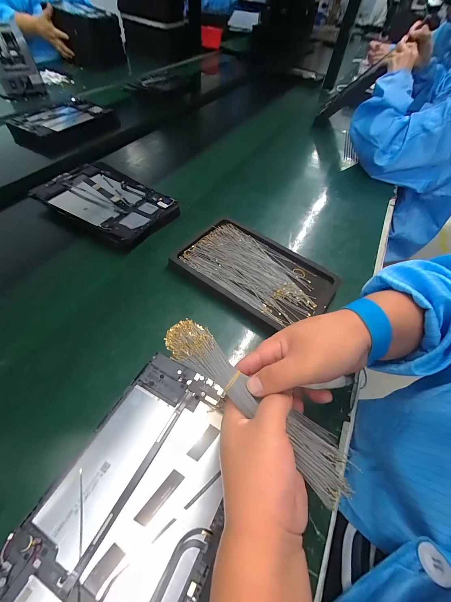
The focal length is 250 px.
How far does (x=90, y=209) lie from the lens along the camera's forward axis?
1.521 ft

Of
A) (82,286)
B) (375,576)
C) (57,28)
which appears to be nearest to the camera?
(375,576)

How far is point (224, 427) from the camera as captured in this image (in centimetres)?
20.2

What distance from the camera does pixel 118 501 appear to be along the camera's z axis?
0.705 feet

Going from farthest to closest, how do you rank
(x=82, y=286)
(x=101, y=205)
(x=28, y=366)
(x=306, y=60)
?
(x=306, y=60) > (x=101, y=205) > (x=82, y=286) > (x=28, y=366)

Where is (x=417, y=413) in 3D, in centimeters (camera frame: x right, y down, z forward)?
(15.6, 9.1, 20.3)

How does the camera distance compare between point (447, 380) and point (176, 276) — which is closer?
point (447, 380)

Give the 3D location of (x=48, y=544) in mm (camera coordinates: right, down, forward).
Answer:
(-142, 194, 200)

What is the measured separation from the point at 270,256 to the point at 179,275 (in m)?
0.161

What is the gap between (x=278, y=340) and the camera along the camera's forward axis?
223 millimetres

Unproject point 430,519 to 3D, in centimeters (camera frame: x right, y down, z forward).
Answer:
(14.1, 15.0, 17.2)

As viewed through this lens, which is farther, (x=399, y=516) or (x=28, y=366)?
(x=28, y=366)

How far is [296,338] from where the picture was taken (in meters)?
0.212

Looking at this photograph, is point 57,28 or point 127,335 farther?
point 57,28

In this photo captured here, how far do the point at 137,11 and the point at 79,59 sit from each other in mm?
342

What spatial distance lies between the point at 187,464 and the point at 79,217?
0.427m

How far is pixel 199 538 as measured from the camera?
0.685 feet

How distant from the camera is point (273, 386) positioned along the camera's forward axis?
0.662ft

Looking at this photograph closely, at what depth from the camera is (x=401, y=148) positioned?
59.3 cm

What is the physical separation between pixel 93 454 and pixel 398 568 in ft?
0.847

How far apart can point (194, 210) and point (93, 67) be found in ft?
3.448

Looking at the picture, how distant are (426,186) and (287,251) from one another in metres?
0.518

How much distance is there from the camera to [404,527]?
186 mm
